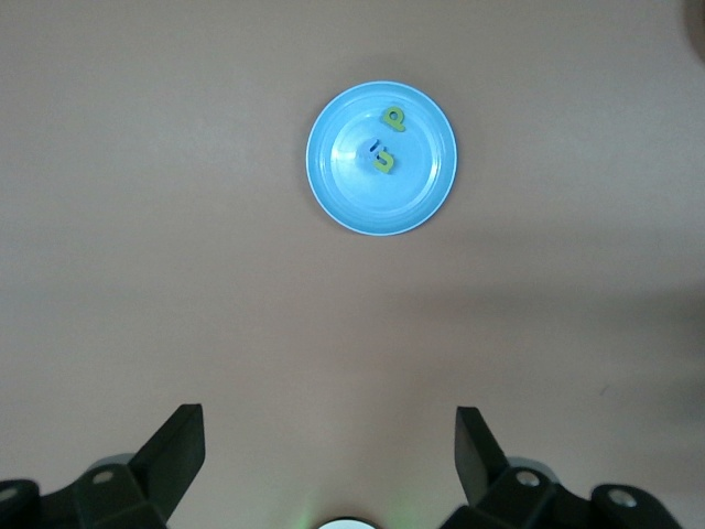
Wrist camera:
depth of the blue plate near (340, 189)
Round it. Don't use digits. Fifty-nine centimetres
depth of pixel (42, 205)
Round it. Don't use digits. Sixty-two centimetres
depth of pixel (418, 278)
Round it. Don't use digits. Sixty-two centimetres
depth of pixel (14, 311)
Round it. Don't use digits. Sixty-six centimetres
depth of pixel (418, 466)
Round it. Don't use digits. Sixty-nine centimetres
